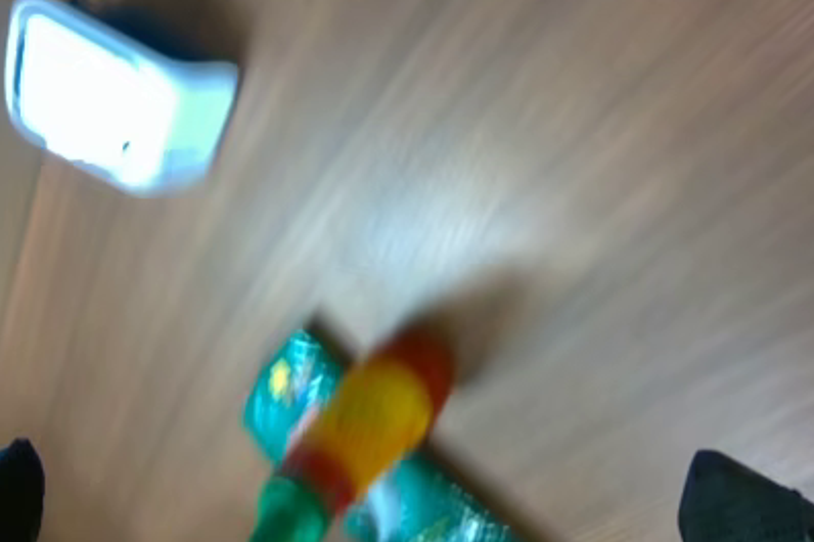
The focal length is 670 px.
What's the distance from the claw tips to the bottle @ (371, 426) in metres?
0.278 metres
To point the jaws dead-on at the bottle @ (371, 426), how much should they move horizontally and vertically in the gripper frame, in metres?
0.003 metres to the right, then 0.174 metres down
